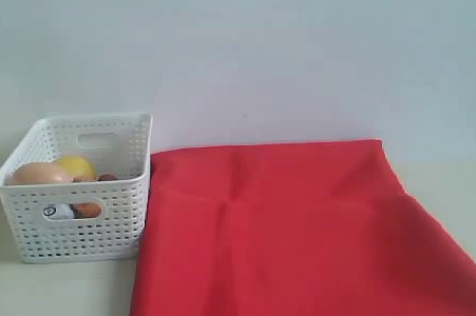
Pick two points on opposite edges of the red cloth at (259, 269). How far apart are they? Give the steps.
True span: about 28.9 cm
Edges: (137, 275), (473, 261)
Span in the image = sqrt((473 - 137)^2 + (275 - 261)^2) = 336 px
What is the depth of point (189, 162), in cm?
65.4
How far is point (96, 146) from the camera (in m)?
0.68
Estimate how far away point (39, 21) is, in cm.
60.4
